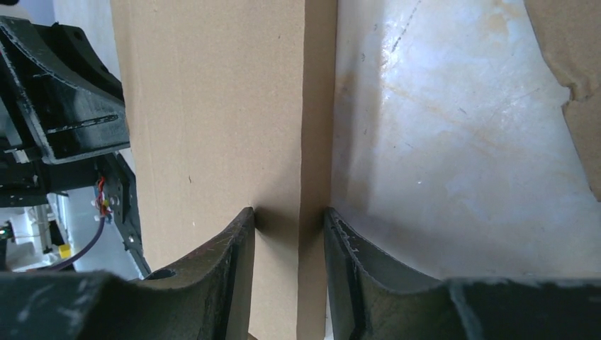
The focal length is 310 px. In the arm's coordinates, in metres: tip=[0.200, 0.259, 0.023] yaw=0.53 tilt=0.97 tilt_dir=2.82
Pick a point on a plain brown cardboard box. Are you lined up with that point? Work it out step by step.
Plain brown cardboard box: at (226, 61)
Going straight down, the gripper lands at: (292, 214)
Offset right in the image ≈ -0.028 m
Offset up in the image ≈ 0.071 m
Image right, in the arm's axes = (cos(yaw), sin(yaw)) = (cos(0.53), sin(0.53)) = (0.863, 0.506)
Image up, in the arm's axes = (-sin(yaw), cos(yaw)) = (-0.506, 0.863)
Move = offset right * image right + offset up * image up = -0.028 * (0.863, 0.506) + 0.071 * (-0.506, 0.863) = (-0.060, 0.047) m
Goal = tip + move = (0.200, 0.259) + (-0.060, 0.047) = (0.140, 0.306) m
Distance to move = sqrt((-0.060)^2 + 0.047^2) = 0.076 m
Lined up (within 0.02 m)? 0.076 >= 0.02, so no
